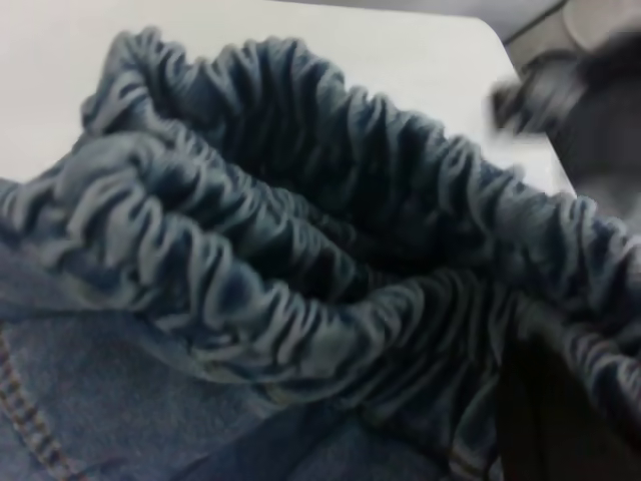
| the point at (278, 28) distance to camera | 17.0 in |
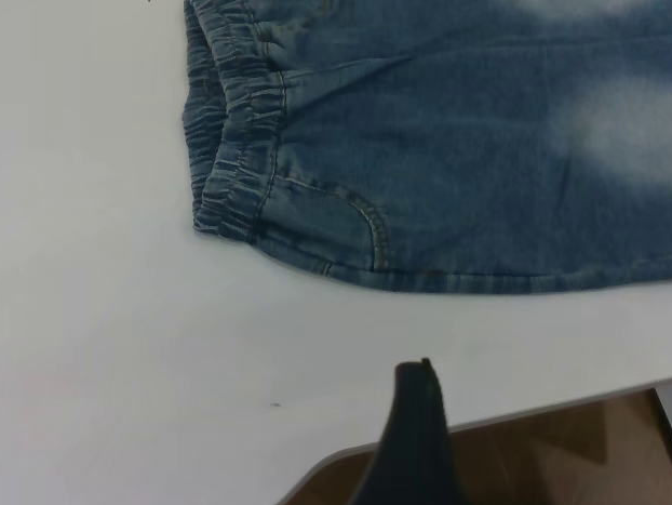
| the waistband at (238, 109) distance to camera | 19.2 in |
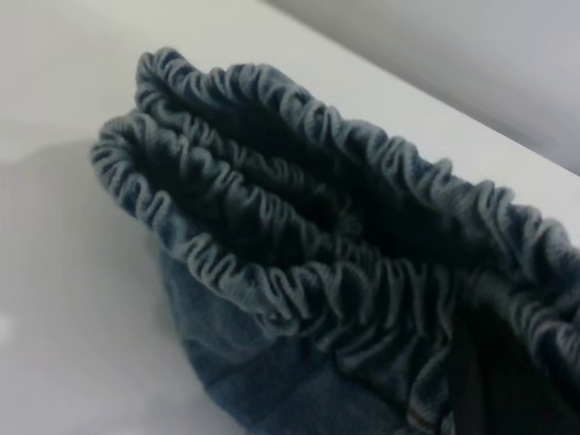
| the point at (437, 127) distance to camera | 15.2 in |
